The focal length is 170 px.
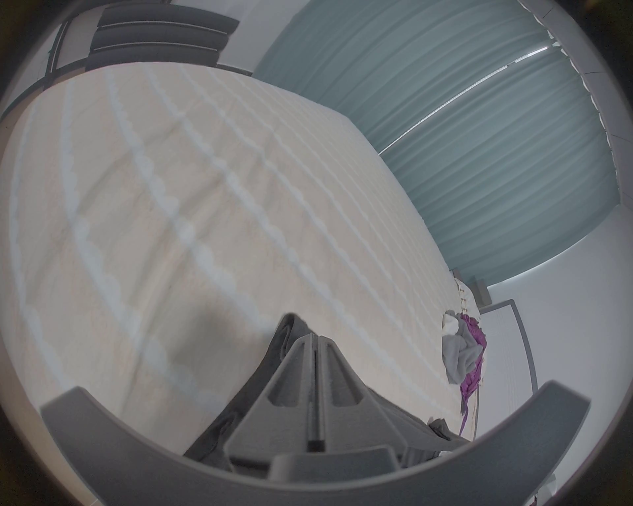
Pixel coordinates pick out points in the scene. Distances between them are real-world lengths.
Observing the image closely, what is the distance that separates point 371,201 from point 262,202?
34.5cm

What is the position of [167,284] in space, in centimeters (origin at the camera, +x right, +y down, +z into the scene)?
(-10.9, 2.3, 10.2)

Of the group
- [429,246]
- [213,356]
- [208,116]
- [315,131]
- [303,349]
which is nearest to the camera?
[303,349]

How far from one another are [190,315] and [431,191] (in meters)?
1.69

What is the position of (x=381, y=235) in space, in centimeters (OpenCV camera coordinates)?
(15.9, -4.4, 39.8)

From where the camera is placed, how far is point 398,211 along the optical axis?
63.0 cm

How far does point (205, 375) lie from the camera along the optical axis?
0.09 m

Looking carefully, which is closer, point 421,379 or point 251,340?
point 251,340

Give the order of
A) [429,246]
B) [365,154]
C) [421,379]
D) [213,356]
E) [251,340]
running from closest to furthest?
[213,356] → [251,340] → [421,379] → [365,154] → [429,246]

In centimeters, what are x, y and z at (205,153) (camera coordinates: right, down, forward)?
(-13.0, -11.8, 16.4)

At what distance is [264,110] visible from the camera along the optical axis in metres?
0.30

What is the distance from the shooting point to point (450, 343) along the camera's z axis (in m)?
0.41

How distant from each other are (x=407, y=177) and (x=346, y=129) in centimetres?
84.1

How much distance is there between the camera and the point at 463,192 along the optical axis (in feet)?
3.66

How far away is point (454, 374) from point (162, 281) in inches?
27.77

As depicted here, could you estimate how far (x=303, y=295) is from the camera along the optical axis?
7.18 inches

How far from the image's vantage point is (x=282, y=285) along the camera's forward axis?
6.68 inches

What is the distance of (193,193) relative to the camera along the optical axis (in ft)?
0.46

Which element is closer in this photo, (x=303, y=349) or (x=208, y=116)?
(x=303, y=349)

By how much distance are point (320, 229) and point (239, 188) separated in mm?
124

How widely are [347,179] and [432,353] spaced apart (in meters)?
0.51

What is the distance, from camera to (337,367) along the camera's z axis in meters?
0.07

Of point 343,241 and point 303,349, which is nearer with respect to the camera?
point 303,349
